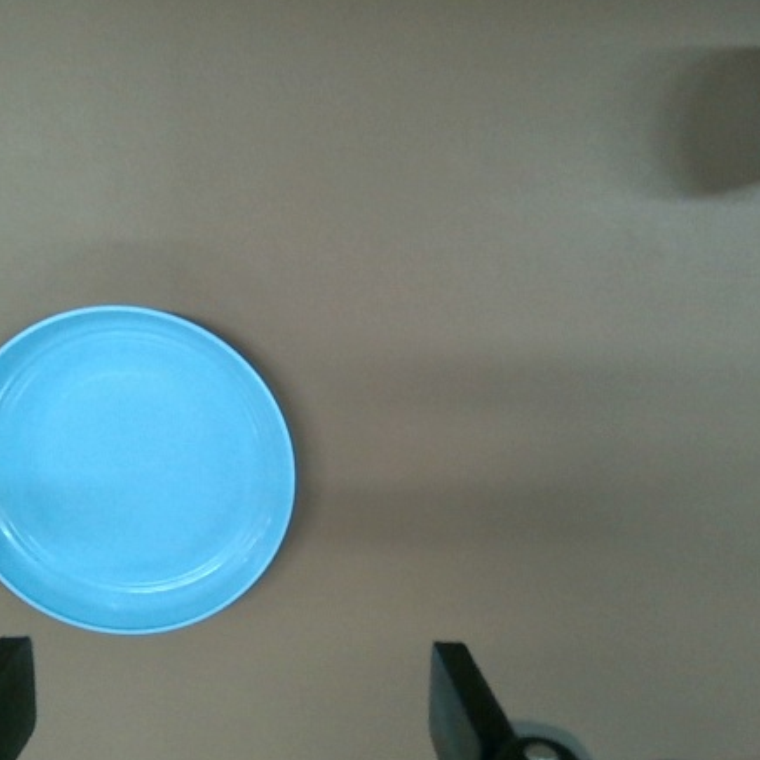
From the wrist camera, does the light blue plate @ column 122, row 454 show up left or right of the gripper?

left

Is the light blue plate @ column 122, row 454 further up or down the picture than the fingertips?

up

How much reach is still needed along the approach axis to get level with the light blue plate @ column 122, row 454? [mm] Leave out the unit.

250

